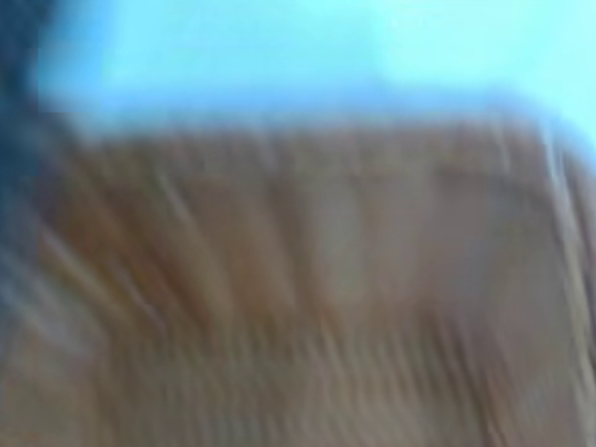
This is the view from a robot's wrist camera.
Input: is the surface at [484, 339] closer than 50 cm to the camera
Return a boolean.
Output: true
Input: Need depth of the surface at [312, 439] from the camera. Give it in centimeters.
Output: 41.6 cm
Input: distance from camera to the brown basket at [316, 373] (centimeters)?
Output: 42.2 cm
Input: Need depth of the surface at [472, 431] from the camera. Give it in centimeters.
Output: 40.8 cm
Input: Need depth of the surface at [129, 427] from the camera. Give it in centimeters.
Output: 42.6 cm
